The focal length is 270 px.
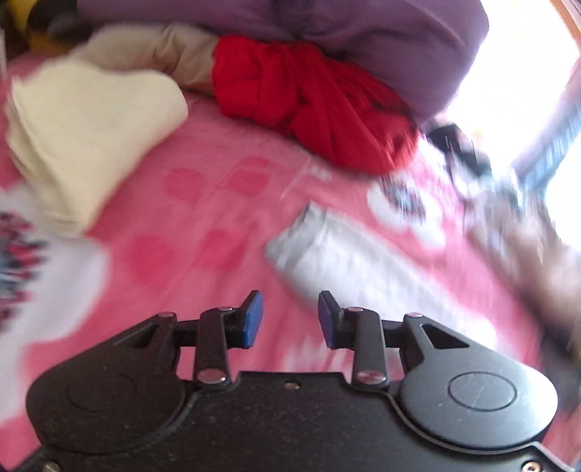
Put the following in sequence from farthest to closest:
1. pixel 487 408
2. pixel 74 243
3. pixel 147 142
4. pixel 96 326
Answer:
pixel 147 142 → pixel 74 243 → pixel 96 326 → pixel 487 408

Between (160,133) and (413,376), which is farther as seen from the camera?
(160,133)

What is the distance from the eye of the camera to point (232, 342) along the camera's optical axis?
3.81 inches

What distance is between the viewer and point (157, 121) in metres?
0.223

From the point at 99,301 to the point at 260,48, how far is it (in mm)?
385

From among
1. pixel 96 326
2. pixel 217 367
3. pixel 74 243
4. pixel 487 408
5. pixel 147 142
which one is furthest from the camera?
pixel 147 142

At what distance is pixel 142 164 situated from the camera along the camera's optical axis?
0.793ft

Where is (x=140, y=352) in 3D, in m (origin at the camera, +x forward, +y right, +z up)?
(0.064, -0.044, -0.034)

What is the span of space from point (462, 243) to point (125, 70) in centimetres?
65.9

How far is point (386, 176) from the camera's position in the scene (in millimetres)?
487

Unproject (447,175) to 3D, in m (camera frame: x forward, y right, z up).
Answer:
(0.710, 0.474, 0.182)

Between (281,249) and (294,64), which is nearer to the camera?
(281,249)

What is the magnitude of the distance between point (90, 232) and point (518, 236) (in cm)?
75.0

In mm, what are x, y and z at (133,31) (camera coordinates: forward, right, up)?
(259, -234, 300)

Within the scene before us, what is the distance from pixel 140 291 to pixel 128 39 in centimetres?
36.0

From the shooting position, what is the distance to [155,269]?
0.190 m

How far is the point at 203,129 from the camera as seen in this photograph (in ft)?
1.039

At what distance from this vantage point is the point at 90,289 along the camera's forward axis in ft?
0.502

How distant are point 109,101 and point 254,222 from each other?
0.196 meters

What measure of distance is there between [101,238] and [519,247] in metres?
0.729

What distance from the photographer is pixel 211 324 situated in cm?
8.7

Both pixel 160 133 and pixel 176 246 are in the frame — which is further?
pixel 160 133

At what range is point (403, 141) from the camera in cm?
47.8
